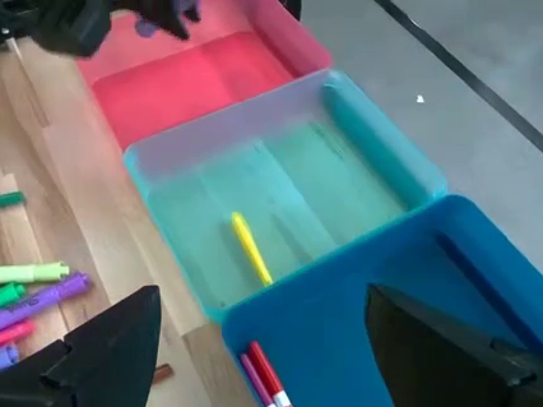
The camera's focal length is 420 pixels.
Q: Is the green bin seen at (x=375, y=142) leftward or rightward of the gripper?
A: right
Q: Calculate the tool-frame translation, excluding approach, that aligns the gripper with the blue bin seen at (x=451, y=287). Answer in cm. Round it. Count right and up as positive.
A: [20, -14]
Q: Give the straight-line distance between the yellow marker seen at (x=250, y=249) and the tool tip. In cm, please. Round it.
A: 29
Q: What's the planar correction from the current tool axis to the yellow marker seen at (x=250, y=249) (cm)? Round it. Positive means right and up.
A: [1, -10]
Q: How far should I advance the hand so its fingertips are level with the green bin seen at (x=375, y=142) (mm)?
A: 352
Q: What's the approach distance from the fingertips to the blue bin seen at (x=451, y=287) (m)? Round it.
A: 0.25
